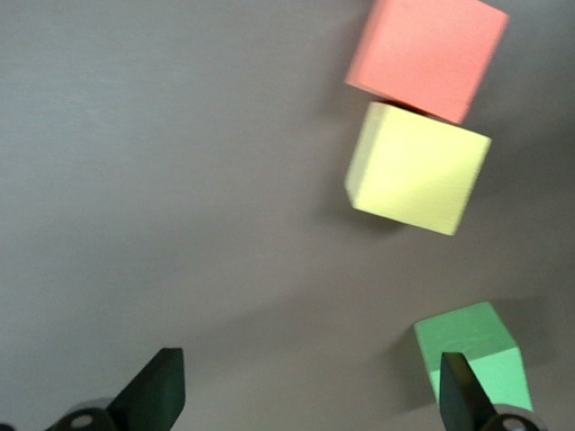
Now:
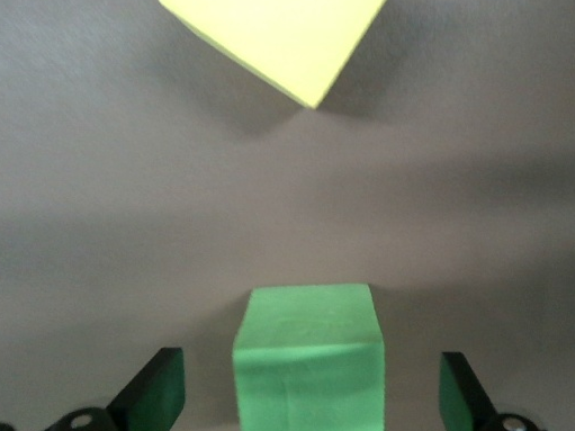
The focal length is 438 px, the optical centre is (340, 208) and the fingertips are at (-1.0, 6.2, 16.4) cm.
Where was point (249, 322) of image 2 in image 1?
[426, 350]
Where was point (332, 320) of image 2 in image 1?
[478, 336]
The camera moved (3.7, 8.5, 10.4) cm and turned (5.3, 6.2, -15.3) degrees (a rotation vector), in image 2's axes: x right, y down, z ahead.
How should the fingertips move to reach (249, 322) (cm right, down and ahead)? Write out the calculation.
In image 1: (426, 350)
Lens distortion: small
Without the rotation = (426, 350) rotated by (-5.3, -6.2, 15.3) degrees = (334, 406)
Parallax in x = 334 - 249 = 85 px
Pixels from centre = 334 - 340 = -6 px
Depth = (focal length × move right - pixels from centre × move ahead) / parallax = (438 × 3.7 - (-6) × 10.4) / 85 = (1620.6 - (-62.4)) / 85 = 1683 / 85 = 19.8 cm
Right of the camera = (x - centre x) × depth / focal length = (249 - 340) × 19.8 / 438 = -4.1 cm
Down from the camera = (y - centre y) × depth / focal length = (322 - 208) × 19.8 / 438 = 5.2 cm
From the fingertips = (right, down, depth) - fingertips = (-4.1, 5.2, 19.8) - (-1.0, 6.2, 16.4) = (-3.1, -1.0, 3.4) cm
Would closing now pinch that exact spot? no
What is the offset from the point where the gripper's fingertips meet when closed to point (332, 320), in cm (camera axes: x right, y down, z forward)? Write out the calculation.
In image 1: (478, 336)
Lens distortion: small
Without the rotation = (478, 336) rotated by (-5.3, -6.2, 15.3) degrees = (388, 404)
Parallax in y = 404 - 320 = 84 px
Pixels from centre = 404 - 208 = 196 px
Depth = (focal length × move down - pixels from centre × move ahead) / parallax = (438 × 8.5 - 196 × 10.4) / 84 = (3723 - 2038.4) / 84 = 1684.6 / 84 = 20.1 cm
Right of the camera = (x - centre x) × depth / focal length = (332 - 340) × 20.1 / 438 = -0.4 cm
Down from the camera = (y - centre y) × depth / focal length = (320 - 208) × 20.1 / 438 = 5.1 cm
From the fingertips = (right, down, depth) - fingertips = (-0.4, 5.1, 20.1) - (-1.0, 6.2, 16.4) = (0.6, -1.1, 3.7) cm
Would closing now pinch that exact spot? no
